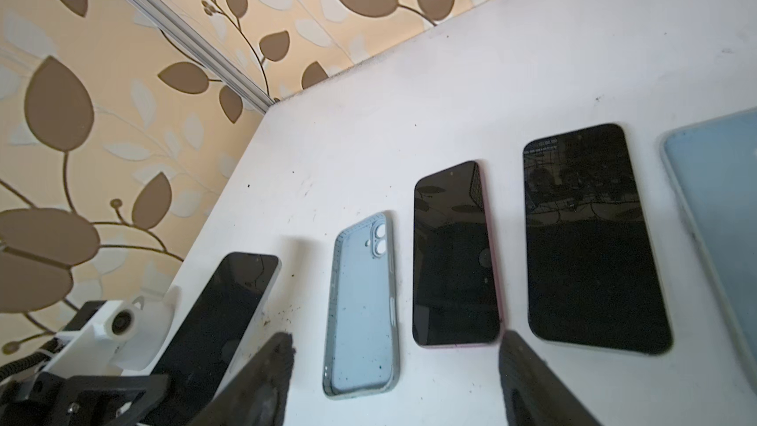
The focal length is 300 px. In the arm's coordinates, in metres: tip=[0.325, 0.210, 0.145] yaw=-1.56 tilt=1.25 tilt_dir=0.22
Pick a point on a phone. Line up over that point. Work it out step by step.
Phone: pixel (595, 302)
Where the gripper would land: (512, 400)
Error right in the image: about 0.062 m
Error up in the image: about 0.040 m
Image right, in the arm's axes = (cos(yaw), sin(yaw)) = (cos(-1.56), sin(-1.56)) = (0.011, -1.000)
Image up, in the arm's axes = (-sin(yaw), cos(yaw)) = (1.000, 0.011)
Move = error right * image right + error up * image up = 0.062 * (0.011, -1.000) + 0.040 * (1.000, 0.011) = (0.041, -0.062) m
New position = tip + move = (0.325, 0.210) + (0.041, -0.062) = (0.366, 0.148) m
Distance to move = sqrt(0.041^2 + (-0.062)^2) = 0.074 m
Lined up before the move (within 0.02 m)? 0.074 >= 0.02, so no
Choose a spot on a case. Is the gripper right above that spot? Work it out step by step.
Case: pixel (361, 342)
Where the gripper would land: (512, 400)
Error right in the image: about -0.120 m
Error up in the image: about 0.048 m
Image right, in the arm's axes = (cos(yaw), sin(yaw)) = (cos(-1.56), sin(-1.56)) = (0.011, -1.000)
Image up, in the arm's axes = (-sin(yaw), cos(yaw)) = (1.000, 0.011)
Move = error right * image right + error up * image up = -0.120 * (0.011, -1.000) + 0.048 * (1.000, 0.011) = (0.047, 0.121) m
New position = tip + move = (0.325, 0.210) + (0.047, 0.121) = (0.372, 0.331) m
Distance to move = sqrt(0.047^2 + 0.121^2) = 0.130 m
Lined up (within 0.02 m)? 0.130 >= 0.02, so no
